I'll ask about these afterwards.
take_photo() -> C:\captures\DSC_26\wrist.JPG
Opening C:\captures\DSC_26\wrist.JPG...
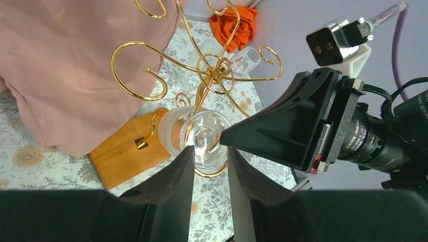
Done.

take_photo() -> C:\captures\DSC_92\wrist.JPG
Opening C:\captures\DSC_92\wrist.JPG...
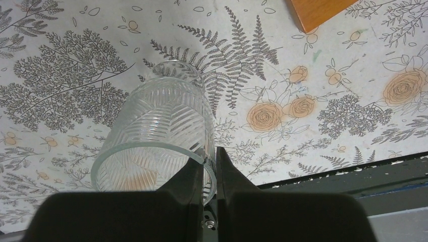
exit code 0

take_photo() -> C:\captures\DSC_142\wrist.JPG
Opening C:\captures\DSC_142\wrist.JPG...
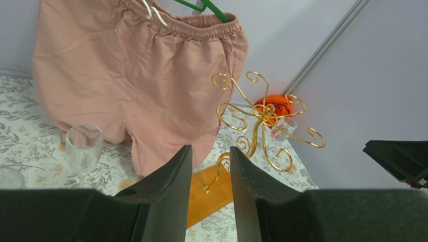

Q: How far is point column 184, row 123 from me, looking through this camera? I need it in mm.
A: 609 mm
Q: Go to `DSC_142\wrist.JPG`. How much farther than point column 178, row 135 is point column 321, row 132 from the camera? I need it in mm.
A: 324 mm
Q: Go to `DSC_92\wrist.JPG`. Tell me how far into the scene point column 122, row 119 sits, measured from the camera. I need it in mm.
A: 126 mm
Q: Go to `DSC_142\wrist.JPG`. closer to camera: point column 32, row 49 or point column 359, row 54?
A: point column 32, row 49
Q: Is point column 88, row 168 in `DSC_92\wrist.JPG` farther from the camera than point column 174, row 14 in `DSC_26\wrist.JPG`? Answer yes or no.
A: no
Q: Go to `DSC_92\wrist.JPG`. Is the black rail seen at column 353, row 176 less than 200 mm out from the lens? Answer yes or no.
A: no
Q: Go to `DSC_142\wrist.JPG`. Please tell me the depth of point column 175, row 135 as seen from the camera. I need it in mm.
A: 633 mm
